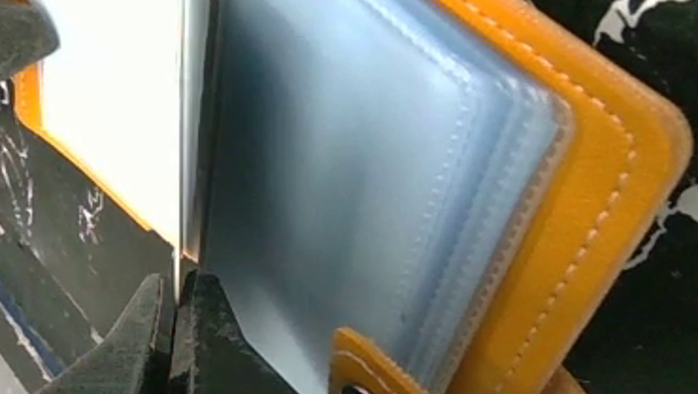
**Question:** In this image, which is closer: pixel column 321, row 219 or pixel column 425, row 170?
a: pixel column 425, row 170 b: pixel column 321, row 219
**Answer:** a

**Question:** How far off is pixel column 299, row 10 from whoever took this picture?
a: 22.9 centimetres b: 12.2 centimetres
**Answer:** b

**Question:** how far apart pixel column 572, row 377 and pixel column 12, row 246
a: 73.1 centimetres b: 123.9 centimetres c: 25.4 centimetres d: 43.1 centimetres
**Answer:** c

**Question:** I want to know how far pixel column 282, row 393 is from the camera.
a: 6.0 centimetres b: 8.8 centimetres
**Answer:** b

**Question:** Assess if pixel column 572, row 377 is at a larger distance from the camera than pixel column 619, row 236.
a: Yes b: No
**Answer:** a

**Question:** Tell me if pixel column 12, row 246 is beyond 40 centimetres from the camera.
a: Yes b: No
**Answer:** b

